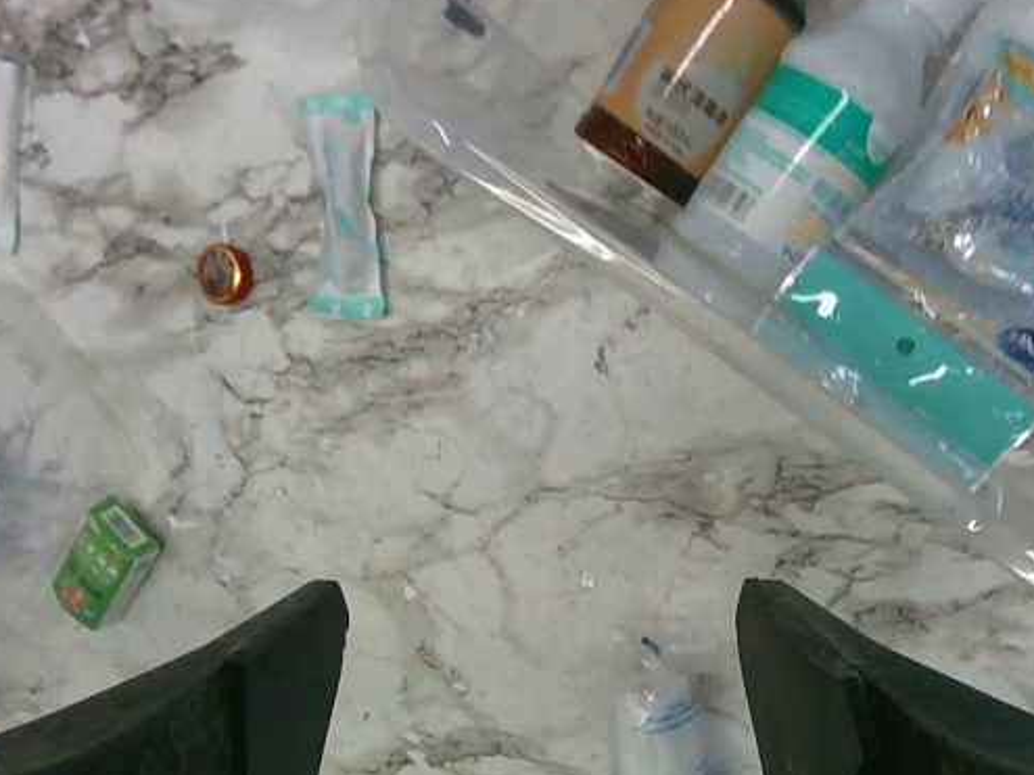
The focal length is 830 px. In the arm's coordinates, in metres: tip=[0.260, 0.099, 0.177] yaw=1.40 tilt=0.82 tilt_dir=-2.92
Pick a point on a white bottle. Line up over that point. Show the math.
White bottle: pixel (801, 136)
Going straight down, the gripper lands at: (722, 484)
Error right in the picture ≈ 0.031 m
Error up in the picture ≈ 0.105 m
Picture right, in the arm's axes = (cos(yaw), sin(yaw)) = (cos(1.40), sin(1.40)) = (0.170, 0.985)
Picture up, in the arm's axes = (-sin(yaw), cos(yaw)) = (-0.985, 0.170)
Move = error right × picture right + error up × picture up = 0.031 × (0.170, 0.985) + 0.105 × (-0.985, 0.170) = (-0.098, 0.048) m
Target = tip + move = (0.260, 0.099) + (-0.098, 0.048) = (0.162, 0.147) m
Length of the move = √((-0.098)² + 0.048²) = 0.109 m
Lined up before the move (within 0.02 m)? 0.109 ≥ 0.02, so no
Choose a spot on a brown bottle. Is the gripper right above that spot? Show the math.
Brown bottle: pixel (684, 69)
Going straight down, the gripper lands at: (722, 484)
Error right in the picture ≈ -0.004 m
Error up in the picture ≈ 0.126 m
Picture right, in the arm's axes = (cos(yaw), sin(yaw)) = (cos(1.40), sin(1.40)) = (0.170, 0.985)
Picture up, in the arm's axes = (-sin(yaw), cos(yaw)) = (-0.985, 0.170)
Move = error right × picture right + error up × picture up = -0.004 × (0.170, 0.985) + 0.126 × (-0.985, 0.170) = (-0.125, 0.017) m
Target = tip + move = (0.260, 0.099) + (-0.125, 0.017) = (0.135, 0.116) m
Length of the move = √((-0.125)² + 0.017²) = 0.126 m
Lined up (within 0.02 m)? 0.126 ≥ 0.02, so no
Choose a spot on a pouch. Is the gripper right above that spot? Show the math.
Pouch: pixel (1003, 216)
Going straight down, the gripper lands at: (722, 484)
Error right in the picture ≈ 0.083 m
Error up in the picture ≈ 0.080 m
Picture right, in the arm's axes = (cos(yaw), sin(yaw)) = (cos(1.40), sin(1.40)) = (0.170, 0.985)
Picture up, in the arm's axes = (-sin(yaw), cos(yaw)) = (-0.985, 0.170)
Move = error right × picture right + error up × picture up = 0.083 × (0.170, 0.985) + 0.080 × (-0.985, 0.170) = (-0.065, 0.095) m
Target = tip + move = (0.260, 0.099) + (-0.065, 0.095) = (0.195, 0.194) m
Length of the move = √((-0.065)² + 0.095²) = 0.115 m
Lined up (within 0.02 m)? 0.115 ≥ 0.02, so no
